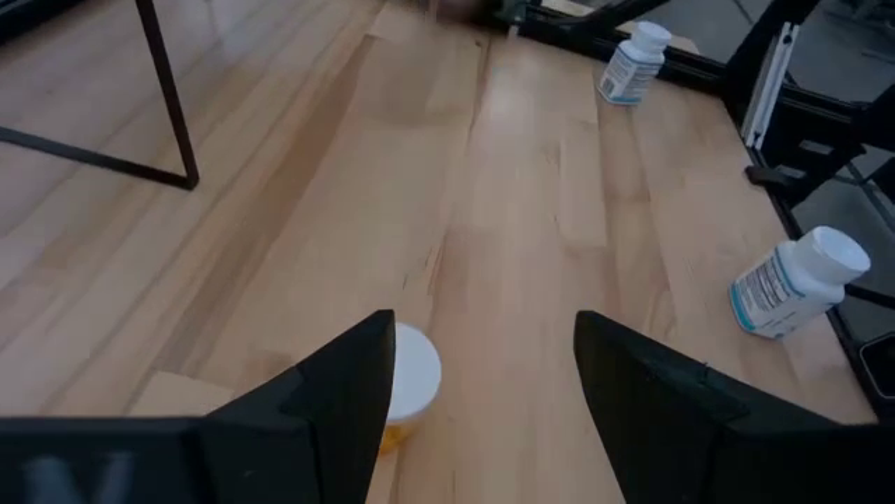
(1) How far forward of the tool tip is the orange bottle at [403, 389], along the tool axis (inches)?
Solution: 2.5 in
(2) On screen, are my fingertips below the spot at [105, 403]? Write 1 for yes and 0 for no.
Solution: 0
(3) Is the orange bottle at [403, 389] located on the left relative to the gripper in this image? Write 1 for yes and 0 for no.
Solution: 1
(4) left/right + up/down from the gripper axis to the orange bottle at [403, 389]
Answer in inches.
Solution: left by 1.2 in, down by 2.5 in
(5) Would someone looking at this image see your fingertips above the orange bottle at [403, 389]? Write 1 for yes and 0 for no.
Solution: 1
